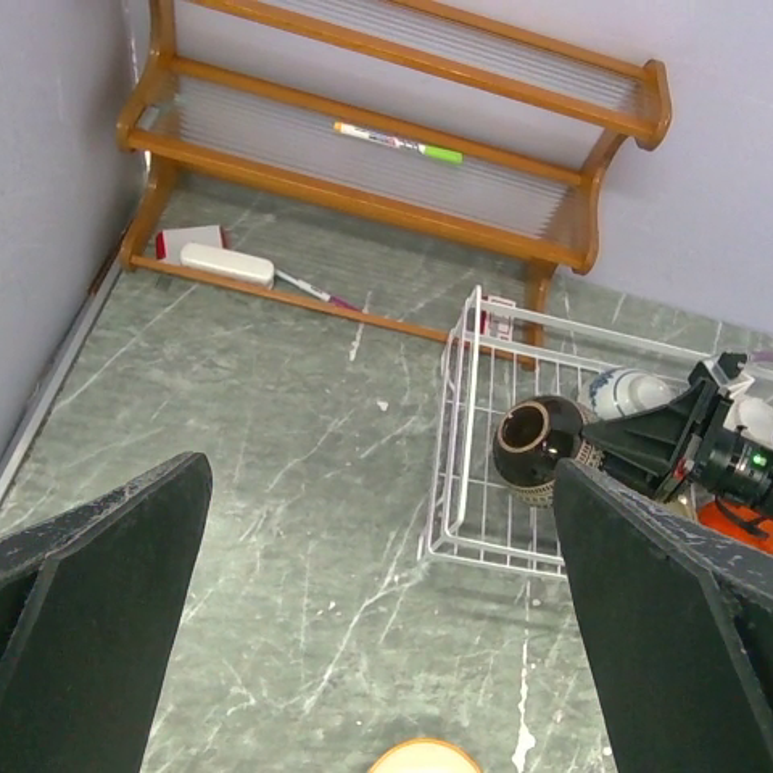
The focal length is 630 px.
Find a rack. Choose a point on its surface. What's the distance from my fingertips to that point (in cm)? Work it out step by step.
Where the fingertips would meet: pixel (389, 470), depth ≈ 14.9 cm
Rack: pixel (205, 119), depth ≈ 72.5 cm
Forward = object depth − fingertip depth = 72.5 − 14.9 = 57.6 cm
Right of the fingertips ≈ -20.8 cm
Down from the fingertips ≈ -33.2 cm
Total distance = √(forward² + right² + down²) = √(57.6² + (-20.8)² + (-33.2)²) = 69.7 cm
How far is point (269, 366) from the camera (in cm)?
69.5
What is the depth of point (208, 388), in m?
0.67
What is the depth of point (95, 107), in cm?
61.4
